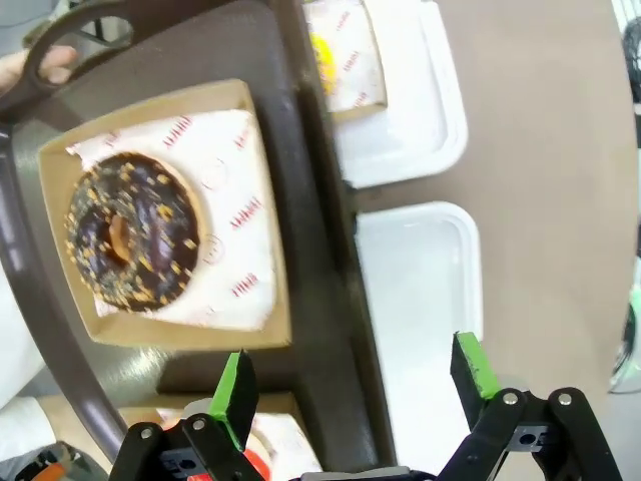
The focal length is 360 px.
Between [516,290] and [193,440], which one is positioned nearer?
[193,440]

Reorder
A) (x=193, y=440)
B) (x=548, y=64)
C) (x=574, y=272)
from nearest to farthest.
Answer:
(x=193, y=440) < (x=548, y=64) < (x=574, y=272)

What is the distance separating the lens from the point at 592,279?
40.9 centimetres

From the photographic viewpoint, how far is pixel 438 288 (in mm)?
418

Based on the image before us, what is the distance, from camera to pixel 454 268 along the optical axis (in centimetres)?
41.3

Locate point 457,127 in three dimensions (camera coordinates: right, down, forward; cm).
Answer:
(15.4, -12.9, 35.4)

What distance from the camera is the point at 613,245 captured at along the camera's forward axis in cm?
38.9

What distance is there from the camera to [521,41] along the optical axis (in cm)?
33.0

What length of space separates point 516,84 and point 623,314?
0.387m

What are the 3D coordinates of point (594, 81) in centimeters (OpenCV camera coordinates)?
(35.7, -21.2, 32.8)

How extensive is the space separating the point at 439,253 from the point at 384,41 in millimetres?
244

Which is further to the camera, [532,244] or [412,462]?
[412,462]

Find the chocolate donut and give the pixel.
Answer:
[131, 244]

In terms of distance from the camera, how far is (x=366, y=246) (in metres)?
0.404

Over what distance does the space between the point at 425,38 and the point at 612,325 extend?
496 mm

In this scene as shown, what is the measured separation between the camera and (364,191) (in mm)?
393

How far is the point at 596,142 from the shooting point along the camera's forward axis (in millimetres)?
353

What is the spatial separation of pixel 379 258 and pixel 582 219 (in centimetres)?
28.6
